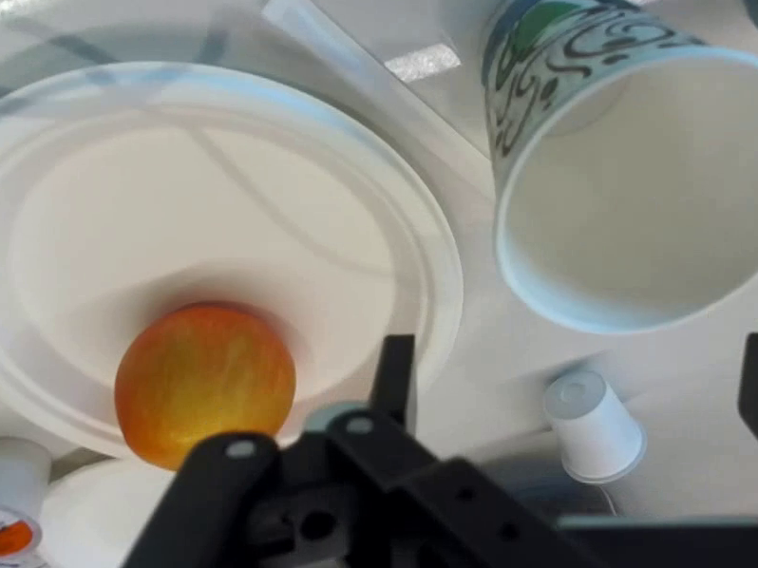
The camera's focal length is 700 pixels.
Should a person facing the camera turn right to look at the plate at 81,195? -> yes
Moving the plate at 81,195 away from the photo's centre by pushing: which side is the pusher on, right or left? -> right
